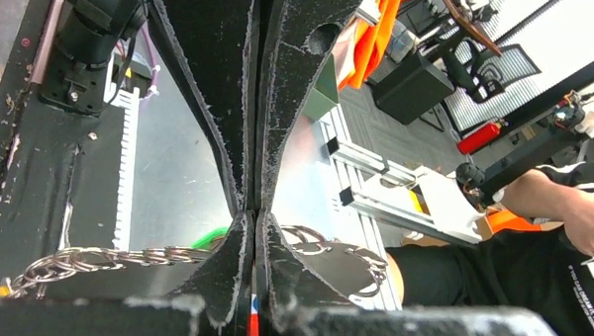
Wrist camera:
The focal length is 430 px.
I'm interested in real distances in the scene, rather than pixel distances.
measured distance point (432, 252) to point (487, 297) ... 0.13 m
point (550, 300) ↔ point (243, 76) distance ... 0.92 m
farther from viewpoint point (386, 67) vs point (432, 252) ... point (386, 67)
shallower of point (243, 76) and point (474, 294) ... point (243, 76)
point (63, 202) camera distance ... 0.41 m
viewer distance to point (550, 300) ... 0.83 m
viewer distance to point (487, 297) ... 0.89 m
